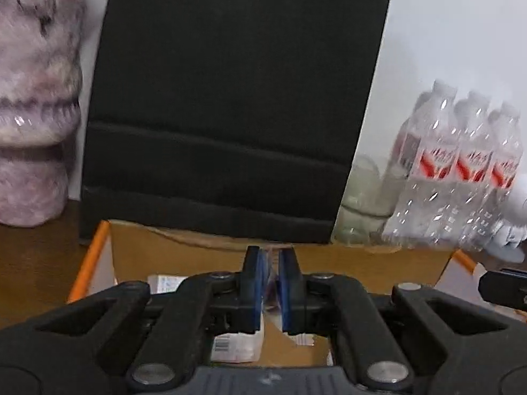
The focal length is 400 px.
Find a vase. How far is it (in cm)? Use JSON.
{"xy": [22, 81], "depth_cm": 30.3}
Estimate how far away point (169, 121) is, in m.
0.350
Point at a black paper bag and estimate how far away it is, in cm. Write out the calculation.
Position in the image: (239, 55)
Endpoints: (95, 70), (361, 122)
Span in pixels = √((361 - 95)² + (122 - 70)²) = 271 px
True span ≈ 24.7 cm
Depth = focal length · true span / span in pixels = 400 · 24.7 / 271 = 36.5 cm
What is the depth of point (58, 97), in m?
0.337
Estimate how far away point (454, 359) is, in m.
0.059
